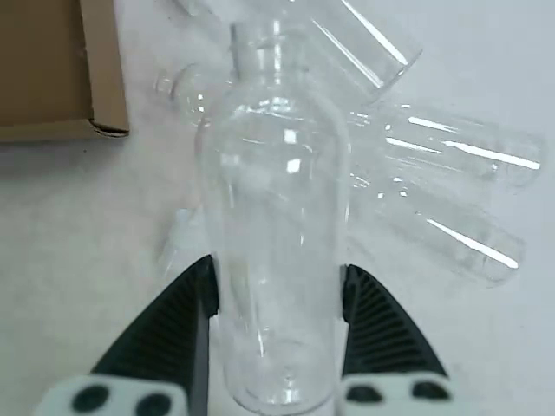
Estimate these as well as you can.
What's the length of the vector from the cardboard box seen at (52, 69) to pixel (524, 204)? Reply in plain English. From the cardboard box seen at (52, 69) to pixel (524, 204) it is 30.9 centimeters.
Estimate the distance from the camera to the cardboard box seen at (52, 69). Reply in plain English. The cardboard box seen at (52, 69) lies at roughly 24.0 centimeters from the camera.
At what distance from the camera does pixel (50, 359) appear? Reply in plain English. Pixel (50, 359) lies at roughly 27.1 centimeters from the camera.
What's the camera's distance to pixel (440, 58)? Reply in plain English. Pixel (440, 58) lies at roughly 24.0 centimeters from the camera.
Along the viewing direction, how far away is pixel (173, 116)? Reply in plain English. The depth at pixel (173, 116) is 24.5 centimeters.
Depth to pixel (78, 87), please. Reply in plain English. The z-distance from the camera to pixel (78, 87) is 24.1 centimeters.
